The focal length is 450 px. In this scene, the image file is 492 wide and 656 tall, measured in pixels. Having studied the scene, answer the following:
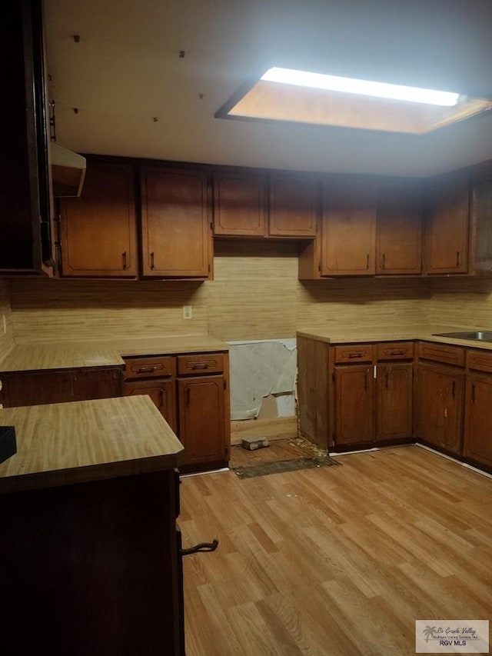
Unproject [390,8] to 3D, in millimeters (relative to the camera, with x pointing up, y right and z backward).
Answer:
(1002, 455, -1413)

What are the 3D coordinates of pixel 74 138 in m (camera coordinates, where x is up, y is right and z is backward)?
(1.13, -1.03, -2.69)

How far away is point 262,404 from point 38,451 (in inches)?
112

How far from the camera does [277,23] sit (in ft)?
4.89

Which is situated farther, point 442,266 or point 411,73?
point 442,266

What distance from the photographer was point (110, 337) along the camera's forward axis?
11.1ft

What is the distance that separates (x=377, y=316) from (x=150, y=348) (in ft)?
7.16

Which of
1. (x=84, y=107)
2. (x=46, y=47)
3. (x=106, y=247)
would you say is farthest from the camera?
(x=106, y=247)

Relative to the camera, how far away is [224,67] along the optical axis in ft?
5.95

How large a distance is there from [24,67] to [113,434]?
0.93 meters

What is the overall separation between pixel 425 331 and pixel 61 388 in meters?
2.91

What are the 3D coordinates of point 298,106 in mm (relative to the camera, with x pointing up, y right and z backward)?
(1190, 283, -2418)

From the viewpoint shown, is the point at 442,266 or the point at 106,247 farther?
the point at 442,266

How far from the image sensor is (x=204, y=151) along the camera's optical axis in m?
2.96

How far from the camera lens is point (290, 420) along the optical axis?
3.95 meters

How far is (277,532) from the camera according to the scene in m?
2.41

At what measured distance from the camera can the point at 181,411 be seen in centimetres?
310

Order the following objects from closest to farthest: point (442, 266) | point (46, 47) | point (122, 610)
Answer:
point (122, 610) < point (46, 47) < point (442, 266)

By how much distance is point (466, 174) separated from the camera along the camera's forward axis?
11.4ft

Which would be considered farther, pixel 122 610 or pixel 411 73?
pixel 411 73

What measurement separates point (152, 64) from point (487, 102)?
5.36ft

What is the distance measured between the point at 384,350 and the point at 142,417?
2553 millimetres

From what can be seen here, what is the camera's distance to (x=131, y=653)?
1106 mm
